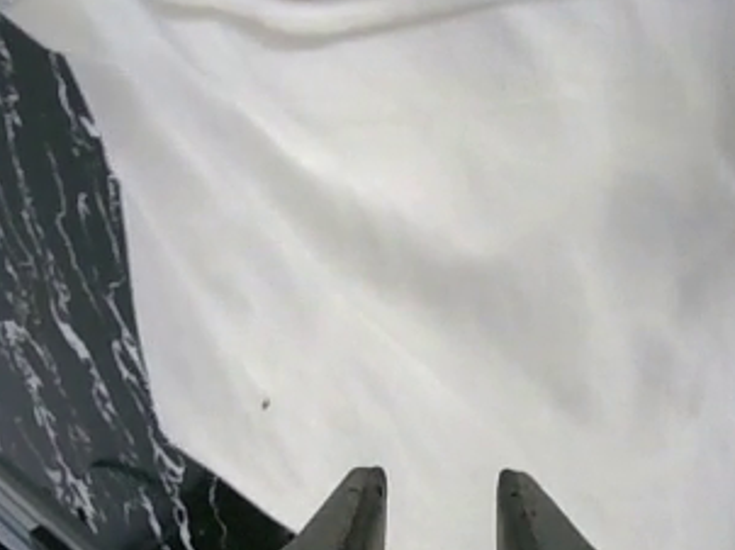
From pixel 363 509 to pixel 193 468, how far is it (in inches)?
13.41

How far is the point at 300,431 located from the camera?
1.018 feet

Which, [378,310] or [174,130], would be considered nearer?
[378,310]

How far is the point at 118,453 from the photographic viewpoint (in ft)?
1.678

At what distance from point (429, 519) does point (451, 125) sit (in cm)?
12.9

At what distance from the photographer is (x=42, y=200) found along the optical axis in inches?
17.08

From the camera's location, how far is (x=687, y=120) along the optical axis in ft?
0.551

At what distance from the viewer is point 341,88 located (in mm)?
216

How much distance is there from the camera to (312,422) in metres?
0.303

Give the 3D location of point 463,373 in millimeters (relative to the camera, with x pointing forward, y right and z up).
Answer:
(240, 24, -25)

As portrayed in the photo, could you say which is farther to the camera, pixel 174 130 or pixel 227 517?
pixel 227 517

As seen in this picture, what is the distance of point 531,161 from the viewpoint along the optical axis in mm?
194

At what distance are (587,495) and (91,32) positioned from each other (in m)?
0.191

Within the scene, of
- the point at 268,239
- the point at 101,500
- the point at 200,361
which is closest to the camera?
the point at 268,239

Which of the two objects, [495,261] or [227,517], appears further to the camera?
[227,517]

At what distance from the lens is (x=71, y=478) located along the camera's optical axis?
0.597m

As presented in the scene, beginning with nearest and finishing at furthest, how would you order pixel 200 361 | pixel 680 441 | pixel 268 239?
pixel 680 441 < pixel 268 239 < pixel 200 361

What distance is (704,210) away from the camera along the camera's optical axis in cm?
17.1

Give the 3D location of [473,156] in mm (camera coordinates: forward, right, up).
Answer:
(204, 23, 25)

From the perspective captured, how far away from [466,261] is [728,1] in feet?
0.278

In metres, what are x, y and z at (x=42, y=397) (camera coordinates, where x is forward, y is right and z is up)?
(0.564, -0.187, -0.072)

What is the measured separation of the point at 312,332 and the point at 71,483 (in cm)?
38.2

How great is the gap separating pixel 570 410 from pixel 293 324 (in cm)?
10.1
